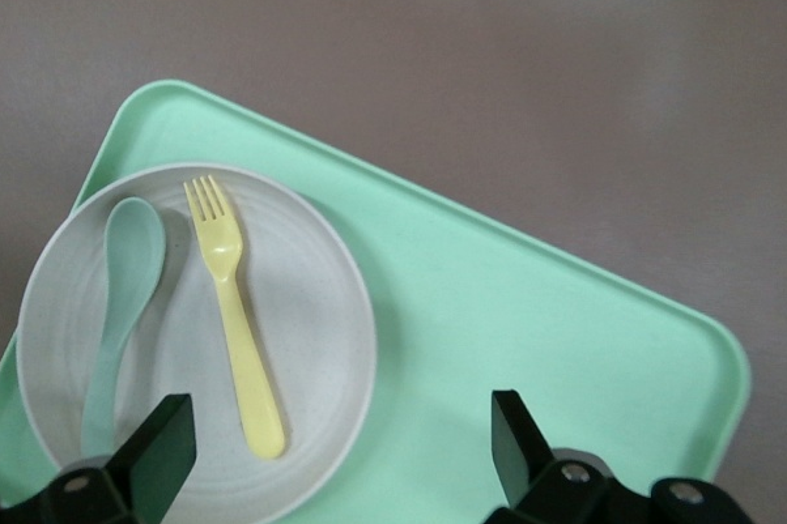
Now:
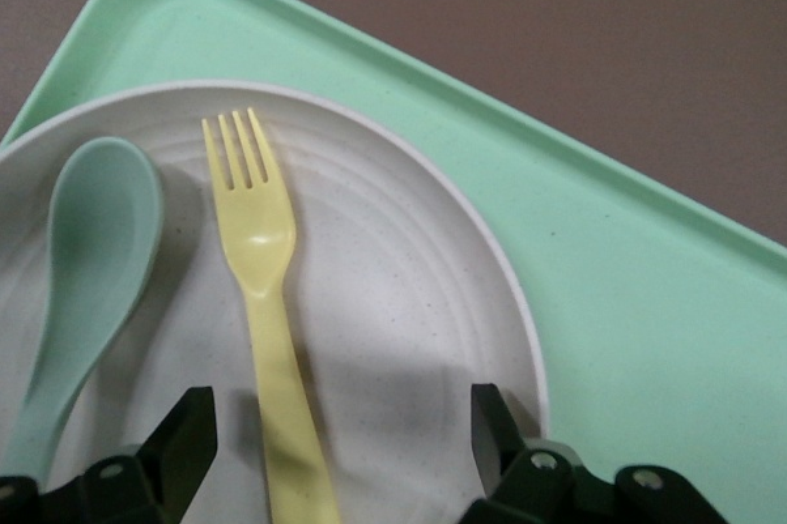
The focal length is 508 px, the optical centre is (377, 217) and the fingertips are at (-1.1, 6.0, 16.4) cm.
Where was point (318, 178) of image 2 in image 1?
[253, 210]
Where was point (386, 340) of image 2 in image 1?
[297, 298]
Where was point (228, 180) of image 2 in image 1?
[201, 215]
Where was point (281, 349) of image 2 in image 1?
[235, 309]
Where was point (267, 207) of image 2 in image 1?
[224, 230]
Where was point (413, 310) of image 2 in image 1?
[312, 284]
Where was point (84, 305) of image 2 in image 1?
[127, 291]
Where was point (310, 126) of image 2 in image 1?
[244, 182]
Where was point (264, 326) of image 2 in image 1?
[226, 297]
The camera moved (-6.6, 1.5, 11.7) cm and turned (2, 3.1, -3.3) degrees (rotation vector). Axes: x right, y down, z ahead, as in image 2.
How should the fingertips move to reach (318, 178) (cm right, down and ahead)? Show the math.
Same point in image 1: (253, 210)
Lens distortion: small
Corrected for the turn = (253, 210) rotated by (-2, -3.1, 3.3) degrees = (224, 220)
Shift in x = 224 - 318 = -94 px
Pixels from centre = 224 - 377 = -153 px
Depth = (focal length * move right - pixels from centre * move ahead) / shift = (508 * (-6.6) - (-153) * 11.7) / (-94) = (-3352.8 - (-1790.1)) / (-94) = -1562.7 / (-94) = 16.6 cm
Right of the camera = (x - centre x) * depth / focal length = (318 - 377) * 16.6 / 508 = -1.9 cm
Down from the camera = (y - centre y) * depth / focal length = (178 - 217) * 16.6 / 508 = -1.3 cm
Offset = (right, down, depth) - fingertips = (-1.9, -1.3, 16.6) - (-1.1, 6.0, 16.4) = (-0.8, -7.3, 0.2) cm
Between the fingers? no
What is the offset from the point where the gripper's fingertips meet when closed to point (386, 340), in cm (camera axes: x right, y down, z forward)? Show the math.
Same point in image 1: (297, 298)
Lens distortion: small
Corrected for the turn = (297, 298) rotated by (-2, -3.1, 3.3) degrees = (263, 312)
Shift in x = 263 - 386 = -123 px
Pixels from centre = 263 - 377 = -114 px
Depth = (focal length * move right - pixels from centre * move ahead) / shift = (508 * (-6.6) - (-114) * 11.7) / (-123) = (-3352.8 - (-1333.8)) / (-123) = -2019 / (-123) = 16.4 cm
Right of the camera = (x - centre x) * depth / focal length = (386 - 377) * 16.4 / 508 = 0.3 cm
Down from the camera = (y - centre y) * depth / focal length = (340 - 217) * 16.4 / 508 = 4.0 cm
Offset = (right, down, depth) - fingertips = (0.3, 4.0, 16.4) - (-1.1, 6.0, 16.4) = (1.4, -2.0, 0.0) cm
Between the fingers? no
